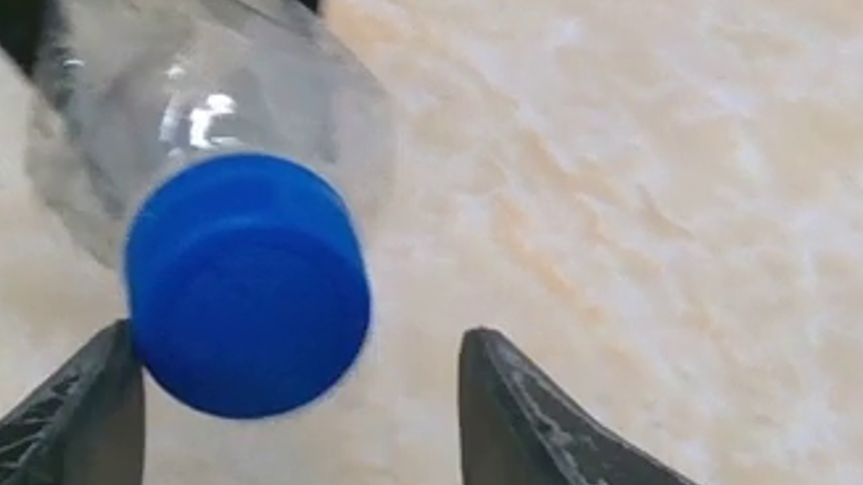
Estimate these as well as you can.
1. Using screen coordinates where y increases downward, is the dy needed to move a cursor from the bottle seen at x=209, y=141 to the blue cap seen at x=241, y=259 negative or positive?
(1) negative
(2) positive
(2)
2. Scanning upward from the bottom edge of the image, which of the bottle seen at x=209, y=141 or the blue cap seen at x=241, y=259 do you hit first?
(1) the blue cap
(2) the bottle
(1)
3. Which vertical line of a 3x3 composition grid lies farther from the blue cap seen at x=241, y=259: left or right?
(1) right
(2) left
(1)
